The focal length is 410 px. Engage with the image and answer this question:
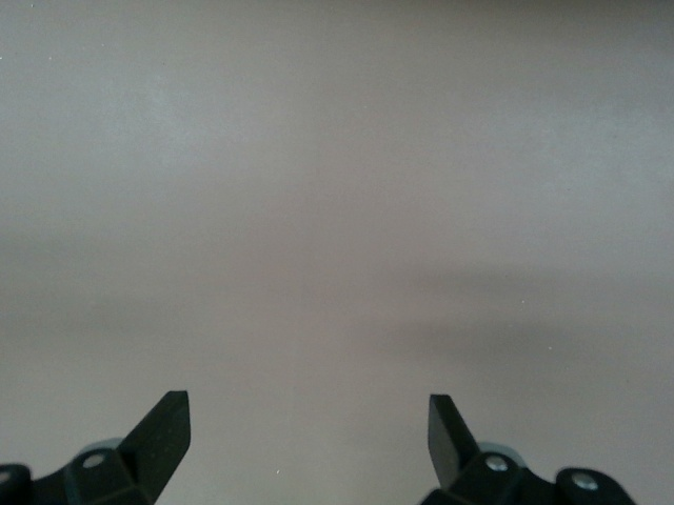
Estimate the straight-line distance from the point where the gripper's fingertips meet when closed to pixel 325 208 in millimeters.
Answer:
382

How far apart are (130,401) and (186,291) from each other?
0.184m

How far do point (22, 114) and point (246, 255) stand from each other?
12.97 inches

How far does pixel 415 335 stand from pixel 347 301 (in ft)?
0.344

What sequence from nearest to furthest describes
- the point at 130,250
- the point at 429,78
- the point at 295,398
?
1. the point at 429,78
2. the point at 130,250
3. the point at 295,398

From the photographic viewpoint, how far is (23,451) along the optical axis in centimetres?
58.3

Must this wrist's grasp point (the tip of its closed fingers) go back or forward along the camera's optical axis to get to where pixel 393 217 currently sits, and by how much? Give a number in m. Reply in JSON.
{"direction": "forward", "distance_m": 0.365}

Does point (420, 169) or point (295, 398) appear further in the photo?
point (295, 398)

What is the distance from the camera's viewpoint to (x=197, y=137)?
20.13 inches

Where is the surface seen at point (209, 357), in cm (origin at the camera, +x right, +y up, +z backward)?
(-18.0, -14.2, -56.0)

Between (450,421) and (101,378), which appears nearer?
(450,421)

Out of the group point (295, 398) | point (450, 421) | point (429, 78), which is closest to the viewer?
point (450, 421)

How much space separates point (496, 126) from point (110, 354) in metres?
0.597

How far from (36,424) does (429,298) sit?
583 millimetres

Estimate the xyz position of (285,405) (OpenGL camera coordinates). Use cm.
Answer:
(-7.6, -21.3, -57.2)

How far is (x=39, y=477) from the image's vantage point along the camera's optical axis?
58.8 cm

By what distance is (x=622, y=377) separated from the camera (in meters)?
0.566

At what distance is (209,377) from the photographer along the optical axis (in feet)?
1.854

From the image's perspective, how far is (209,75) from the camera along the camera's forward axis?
0.499 m

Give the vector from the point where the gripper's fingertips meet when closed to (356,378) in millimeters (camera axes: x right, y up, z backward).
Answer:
(34, -113, -402)

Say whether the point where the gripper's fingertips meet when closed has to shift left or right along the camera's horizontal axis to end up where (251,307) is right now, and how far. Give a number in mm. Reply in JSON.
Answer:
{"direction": "left", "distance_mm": 108}

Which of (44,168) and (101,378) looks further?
(101,378)

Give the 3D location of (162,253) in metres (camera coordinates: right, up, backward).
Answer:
(-0.233, 0.001, -0.536)

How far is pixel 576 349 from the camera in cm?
55.9

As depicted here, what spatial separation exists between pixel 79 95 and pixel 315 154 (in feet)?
0.993

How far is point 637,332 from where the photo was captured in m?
0.556

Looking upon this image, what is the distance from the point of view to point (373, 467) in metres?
0.589
